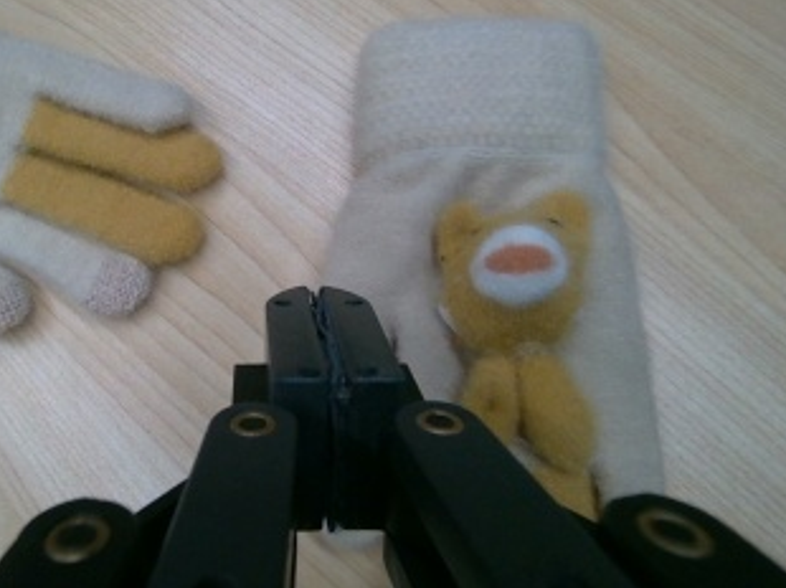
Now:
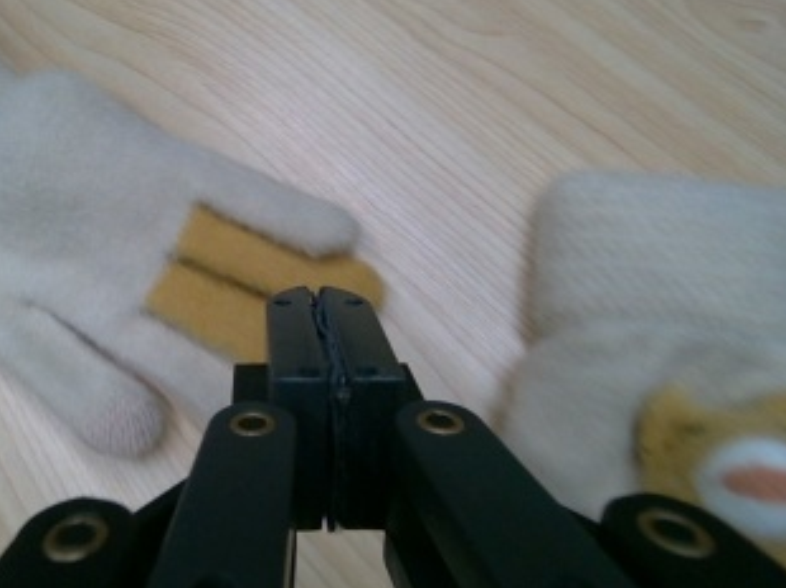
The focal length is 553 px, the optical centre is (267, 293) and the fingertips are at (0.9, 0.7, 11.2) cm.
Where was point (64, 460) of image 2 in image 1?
out of view
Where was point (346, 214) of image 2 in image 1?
[182, 92]
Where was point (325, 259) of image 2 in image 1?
[163, 134]
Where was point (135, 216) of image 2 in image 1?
out of view
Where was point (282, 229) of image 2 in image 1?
[120, 111]
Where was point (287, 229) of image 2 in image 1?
[125, 110]
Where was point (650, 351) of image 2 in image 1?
[442, 171]
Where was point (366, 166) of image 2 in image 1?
[205, 49]
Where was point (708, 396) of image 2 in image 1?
[493, 203]
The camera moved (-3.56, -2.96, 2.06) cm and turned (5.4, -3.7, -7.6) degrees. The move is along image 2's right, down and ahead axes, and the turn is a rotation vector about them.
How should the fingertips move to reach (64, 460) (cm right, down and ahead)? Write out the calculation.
In image 1: out of view, so can't triangulate
Estimated depth ≈ 16.6 cm
Right of the camera = (x - centre x) · depth / focal length = (64 - 267) · 16.6 / 553 = -6.1 cm
Down from the camera = (y - centre y) · depth / focal length = (460 - 293) · 16.6 / 553 = 5.0 cm
Offset = (right, down, depth) - fingertips = (-6.1, 5.0, 16.6) - (0.9, 0.7, 11.2) = (-7.0, 4.3, 5.4) cm
Would the fingertips close on that exact spot? no
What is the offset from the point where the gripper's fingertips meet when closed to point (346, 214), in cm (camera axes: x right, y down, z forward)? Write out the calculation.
In image 1: (182, 92)
Lens distortion: small
Corrected for the turn = (182, 92) rotated by (-5.4, 3.7, 7.6) degrees = (243, 143)
Shift in x = 243 - 346 = -103 px
Pixels from centre = 243 - 267 = -24 px
Depth = (focal length · move right - pixels from centre · move ahead) / shift = (553 · (-3.56) - (-24) · 2.06) / (-103) = (-1968.68 - (-49.44)) / (-103) = -1919.24 / (-103) = 18.6 cm
Right of the camera = (x - centre x) · depth / focal length = (346 - 267) · 18.6 / 553 = 2.7 cm
Down from the camera = (y - centre y) · depth / focal length = (214 - 293) · 18.6 / 553 = -2.7 cm
Offset = (right, down, depth) - fingertips = (2.7, -2.7, 18.6) - (0.9, 0.7, 11.2) = (1.8, -3.4, 7.4) cm
Would the fingertips close on that exact spot? no
